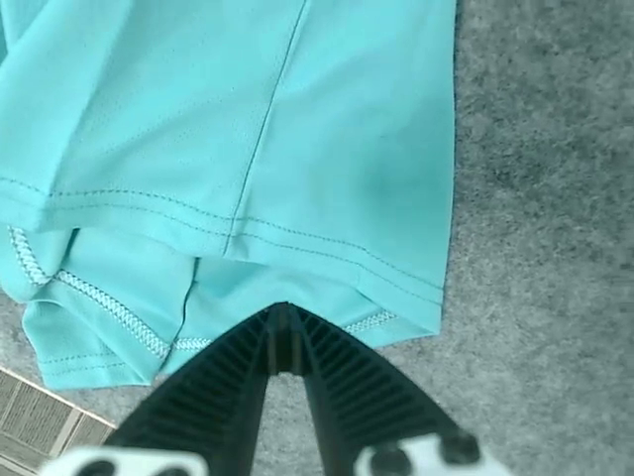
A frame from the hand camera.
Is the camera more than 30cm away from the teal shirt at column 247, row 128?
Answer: no
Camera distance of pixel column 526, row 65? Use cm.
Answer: about 16.4cm
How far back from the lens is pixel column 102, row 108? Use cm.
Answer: about 12.7cm
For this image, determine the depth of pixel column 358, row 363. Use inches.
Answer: about 4.1in
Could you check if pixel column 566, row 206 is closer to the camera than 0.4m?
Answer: yes
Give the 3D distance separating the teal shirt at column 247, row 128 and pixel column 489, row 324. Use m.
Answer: about 0.134m
